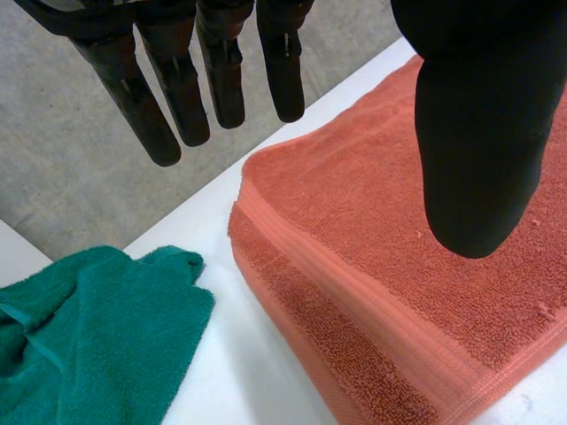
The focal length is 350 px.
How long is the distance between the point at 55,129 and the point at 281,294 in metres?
0.472

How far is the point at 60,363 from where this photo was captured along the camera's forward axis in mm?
322

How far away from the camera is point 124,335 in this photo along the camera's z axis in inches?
11.49

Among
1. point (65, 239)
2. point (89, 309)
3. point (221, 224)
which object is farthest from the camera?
point (65, 239)

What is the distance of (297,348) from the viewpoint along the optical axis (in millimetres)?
236

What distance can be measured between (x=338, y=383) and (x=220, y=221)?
0.993 ft

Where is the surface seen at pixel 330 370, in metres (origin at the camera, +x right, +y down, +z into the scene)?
(0.028, 0.093, 0.208)

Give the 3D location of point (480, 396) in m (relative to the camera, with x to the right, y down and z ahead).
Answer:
(0.091, 0.084, 0.160)

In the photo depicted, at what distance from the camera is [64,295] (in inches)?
14.56

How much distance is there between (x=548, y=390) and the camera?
0.150m

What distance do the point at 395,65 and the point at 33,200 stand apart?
2.126 ft

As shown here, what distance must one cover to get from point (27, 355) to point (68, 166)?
0.314 meters

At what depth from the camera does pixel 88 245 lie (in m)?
0.600

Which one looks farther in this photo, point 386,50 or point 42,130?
point 386,50

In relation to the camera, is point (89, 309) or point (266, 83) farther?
point (266, 83)

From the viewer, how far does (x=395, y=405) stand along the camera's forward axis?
176 millimetres

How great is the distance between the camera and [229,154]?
2.110 ft

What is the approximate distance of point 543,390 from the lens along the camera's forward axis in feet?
0.495

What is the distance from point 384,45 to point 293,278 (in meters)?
0.619

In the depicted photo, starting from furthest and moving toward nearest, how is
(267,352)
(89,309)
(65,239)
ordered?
1. (65,239)
2. (89,309)
3. (267,352)

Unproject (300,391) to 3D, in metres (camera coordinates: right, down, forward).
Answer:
(0.010, 0.109, 0.214)

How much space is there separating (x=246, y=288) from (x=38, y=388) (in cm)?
20.8

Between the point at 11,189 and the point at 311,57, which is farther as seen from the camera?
the point at 311,57
